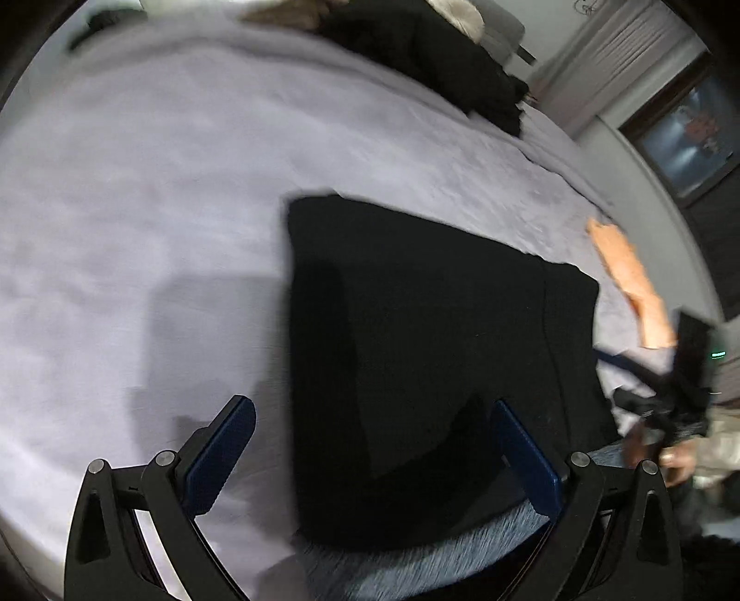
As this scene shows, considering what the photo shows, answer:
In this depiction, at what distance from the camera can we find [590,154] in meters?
1.20

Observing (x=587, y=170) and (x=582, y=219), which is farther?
(x=587, y=170)

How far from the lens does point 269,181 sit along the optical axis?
0.589ft

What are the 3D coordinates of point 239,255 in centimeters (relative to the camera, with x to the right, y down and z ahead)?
(-7.8, -3.4, 15.3)

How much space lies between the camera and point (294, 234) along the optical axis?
16.5 centimetres

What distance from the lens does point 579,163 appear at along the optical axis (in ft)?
2.30

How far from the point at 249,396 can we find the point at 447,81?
50.4 centimetres

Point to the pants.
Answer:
[416,347]

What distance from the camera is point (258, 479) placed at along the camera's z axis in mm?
113

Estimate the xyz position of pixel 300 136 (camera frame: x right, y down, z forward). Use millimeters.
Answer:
(-63, -155, 210)

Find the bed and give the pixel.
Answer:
(138, 184)

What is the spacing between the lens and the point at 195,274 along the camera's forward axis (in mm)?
138

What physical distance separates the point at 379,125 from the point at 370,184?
116 millimetres

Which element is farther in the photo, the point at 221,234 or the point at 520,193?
the point at 520,193

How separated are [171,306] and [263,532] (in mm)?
127

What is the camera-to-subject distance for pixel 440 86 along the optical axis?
0.35 m

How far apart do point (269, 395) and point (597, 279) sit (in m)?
0.52

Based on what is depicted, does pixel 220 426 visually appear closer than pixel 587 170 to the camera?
Yes

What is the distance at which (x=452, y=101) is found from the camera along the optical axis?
0.38 m
